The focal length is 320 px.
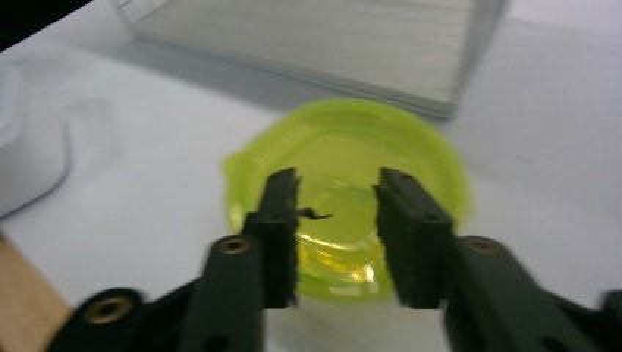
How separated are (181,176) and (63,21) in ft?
1.340

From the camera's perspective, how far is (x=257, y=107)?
0.278 meters

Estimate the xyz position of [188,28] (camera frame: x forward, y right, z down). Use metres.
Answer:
(0.357, -0.137, -0.166)

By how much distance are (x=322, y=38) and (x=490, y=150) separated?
179mm

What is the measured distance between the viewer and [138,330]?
0.054 meters

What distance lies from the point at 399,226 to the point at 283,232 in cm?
3.0

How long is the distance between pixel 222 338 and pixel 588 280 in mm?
191

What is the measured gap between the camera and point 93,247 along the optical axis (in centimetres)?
22.0

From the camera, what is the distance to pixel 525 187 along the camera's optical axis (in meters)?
0.194

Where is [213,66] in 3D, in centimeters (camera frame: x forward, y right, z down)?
(32.8, -10.0, -11.2)

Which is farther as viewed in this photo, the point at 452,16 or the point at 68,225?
the point at 452,16

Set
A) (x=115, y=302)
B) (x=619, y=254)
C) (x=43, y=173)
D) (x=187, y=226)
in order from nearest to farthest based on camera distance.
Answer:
(x=115, y=302), (x=619, y=254), (x=187, y=226), (x=43, y=173)

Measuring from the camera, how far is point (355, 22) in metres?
0.307

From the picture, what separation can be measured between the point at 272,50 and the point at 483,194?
0.220 metres

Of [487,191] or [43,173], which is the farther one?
[43,173]

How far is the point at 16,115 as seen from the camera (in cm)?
33.3

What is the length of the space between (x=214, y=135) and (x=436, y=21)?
0.223 metres

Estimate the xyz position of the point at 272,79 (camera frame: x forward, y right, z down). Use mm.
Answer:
(298, -36, -89)

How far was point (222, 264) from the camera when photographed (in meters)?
0.064

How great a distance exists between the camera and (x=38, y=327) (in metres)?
0.191

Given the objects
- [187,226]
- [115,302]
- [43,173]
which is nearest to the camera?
[115,302]

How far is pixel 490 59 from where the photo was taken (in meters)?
0.266

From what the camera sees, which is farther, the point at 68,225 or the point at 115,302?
the point at 68,225
